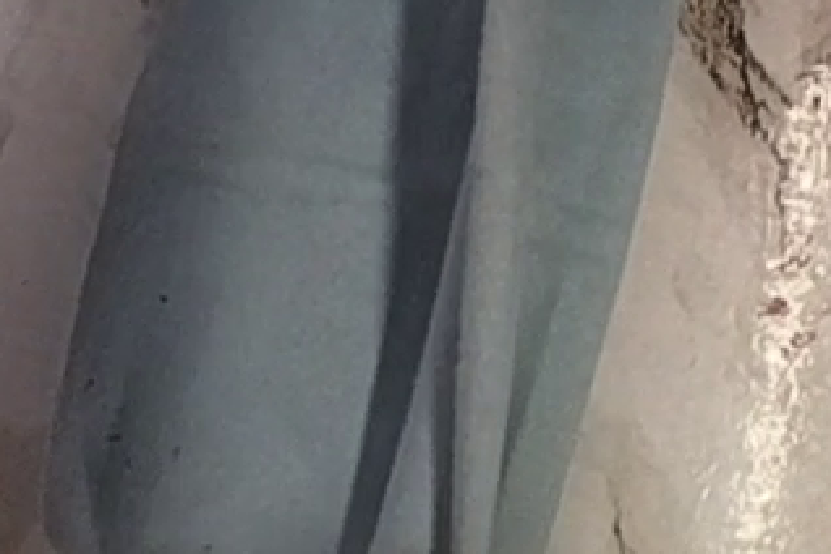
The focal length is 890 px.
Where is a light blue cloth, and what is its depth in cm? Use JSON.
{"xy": [385, 155], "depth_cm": 12.4}
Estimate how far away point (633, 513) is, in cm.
11.5
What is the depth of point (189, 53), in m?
0.127
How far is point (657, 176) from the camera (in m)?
0.123
